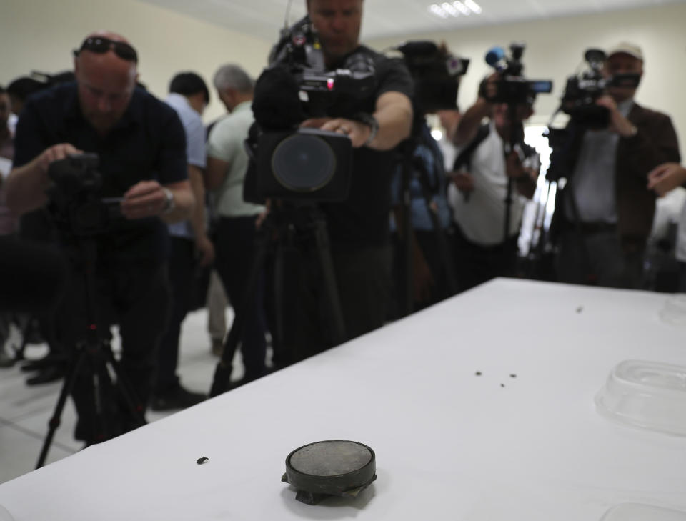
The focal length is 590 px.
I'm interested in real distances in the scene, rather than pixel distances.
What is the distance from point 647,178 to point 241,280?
149 centimetres

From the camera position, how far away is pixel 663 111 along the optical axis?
18.8ft

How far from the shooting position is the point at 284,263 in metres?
1.26

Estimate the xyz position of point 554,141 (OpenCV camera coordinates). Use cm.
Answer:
(74, -42, 207)

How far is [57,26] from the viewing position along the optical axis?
14.2 feet

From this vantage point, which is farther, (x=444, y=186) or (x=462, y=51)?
(x=462, y=51)

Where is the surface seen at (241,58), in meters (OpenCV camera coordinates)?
(-1.14, -2.25, 6.56)

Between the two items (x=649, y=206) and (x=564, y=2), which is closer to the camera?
(x=649, y=206)

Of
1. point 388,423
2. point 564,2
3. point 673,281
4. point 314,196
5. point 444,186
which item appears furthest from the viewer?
point 564,2

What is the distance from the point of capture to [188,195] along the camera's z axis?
5.04 ft

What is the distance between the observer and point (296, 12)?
171 cm

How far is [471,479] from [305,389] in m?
0.27

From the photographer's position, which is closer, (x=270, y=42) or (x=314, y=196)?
(x=314, y=196)

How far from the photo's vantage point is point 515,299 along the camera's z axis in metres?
1.27

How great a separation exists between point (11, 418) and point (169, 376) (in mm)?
568

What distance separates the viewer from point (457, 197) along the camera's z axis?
2770mm

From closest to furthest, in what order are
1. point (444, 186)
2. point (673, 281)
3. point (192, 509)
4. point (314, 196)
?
point (192, 509) < point (314, 196) < point (444, 186) < point (673, 281)

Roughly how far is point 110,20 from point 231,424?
5.08m

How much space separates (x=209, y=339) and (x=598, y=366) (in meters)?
2.81

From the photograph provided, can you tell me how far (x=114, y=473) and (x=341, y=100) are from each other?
0.73m

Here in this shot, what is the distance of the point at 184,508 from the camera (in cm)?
46

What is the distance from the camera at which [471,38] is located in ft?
21.6

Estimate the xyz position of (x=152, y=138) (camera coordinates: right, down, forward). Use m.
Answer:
(-0.48, -0.31, 1.48)
